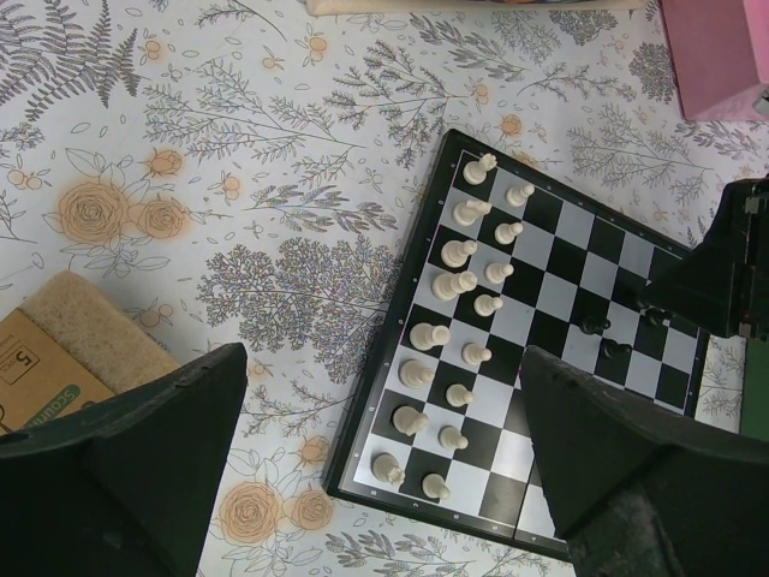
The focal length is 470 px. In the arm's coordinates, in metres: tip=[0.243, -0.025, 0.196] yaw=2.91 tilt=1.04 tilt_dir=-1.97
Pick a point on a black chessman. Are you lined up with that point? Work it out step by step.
Black chessman: at (613, 349)
Where the gripper would land if it went straight down: (308, 357)
Offset right in the picture ≈ 0.240 m
Offset up in the picture ≈ 0.009 m
Picture right, in the arm's axes = (cos(yaw), sin(yaw)) = (cos(2.91), sin(2.91)) = (-0.973, 0.230)
Picture up, in the arm's axes = (-sin(yaw), cos(yaw)) = (-0.230, -0.973)
Move = offset right × picture right + offset up × picture up = 0.240 × (-0.973, 0.230) + 0.009 × (-0.230, -0.973) = (-0.236, 0.046) m
New position = tip + move = (0.243, -0.025) + (-0.236, 0.046) = (0.007, 0.021) m
Distance to move = √((-0.236)² + 0.046²) = 0.240 m
Lined up (within 0.02 m)? 0.240 ≥ 0.02, so no
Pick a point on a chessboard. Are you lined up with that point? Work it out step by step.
Chessboard: at (583, 259)
Where the gripper would land if it went straight down: (308, 357)
Offset right in the picture ≈ 0.217 m
Offset up in the picture ≈ 0.082 m
Picture right, in the arm's axes = (cos(yaw), sin(yaw)) = (cos(2.91), sin(2.91)) = (-0.973, 0.230)
Picture up, in the arm's axes = (-sin(yaw), cos(yaw)) = (-0.230, -0.973)
Move = offset right × picture right + offset up × picture up = 0.217 × (-0.973, 0.230) + 0.082 × (-0.230, -0.973) = (-0.230, -0.030) m
New position = tip + move = (0.243, -0.025) + (-0.230, -0.030) = (0.013, -0.055) m
Distance to move = √((-0.230)² + (-0.030)²) = 0.232 m
Lined up (within 0.02 m)? 0.232 ≥ 0.02, so no
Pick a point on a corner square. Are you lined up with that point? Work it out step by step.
Corner square: at (502, 495)
Where the gripper would land if it went straight down: (308, 357)
Offset right in the picture ≈ 0.140 m
Offset up in the picture ≈ -0.097 m
Picture right, in the arm's axes = (cos(yaw), sin(yaw)) = (cos(2.91), sin(2.91)) = (-0.973, 0.230)
Picture up, in the arm's axes = (-sin(yaw), cos(yaw)) = (-0.230, -0.973)
Move = offset right × picture right + offset up × picture up = 0.140 × (-0.973, 0.230) + (-0.097) × (-0.230, -0.973) = (-0.114, 0.127) m
New position = tip + move = (0.243, -0.025) + (-0.114, 0.127) = (0.129, 0.102) m
Distance to move = √((-0.114)² + 0.127²) = 0.171 m
Lined up (within 0.02 m)? 0.171 ≥ 0.02, so no
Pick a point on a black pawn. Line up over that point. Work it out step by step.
Black pawn: at (591, 325)
Where the gripper would land if it went straight down: (308, 357)
Offset right in the picture ≈ 0.219 m
Offset up in the picture ≈ 0.028 m
Picture right, in the arm's axes = (cos(yaw), sin(yaw)) = (cos(2.91), sin(2.91)) = (-0.973, 0.230)
Picture up, in the arm's axes = (-sin(yaw), cos(yaw)) = (-0.230, -0.973)
Move = offset right × picture right + offset up × picture up = 0.219 × (-0.973, 0.230) + 0.028 × (-0.230, -0.973) = (-0.220, 0.023) m
New position = tip + move = (0.243, -0.025) + (-0.220, 0.023) = (0.023, -0.002) m
Distance to move = √((-0.220)² + 0.023²) = 0.221 m
Lined up already (within 0.02 m)? 0.221 ≥ 0.02, so no
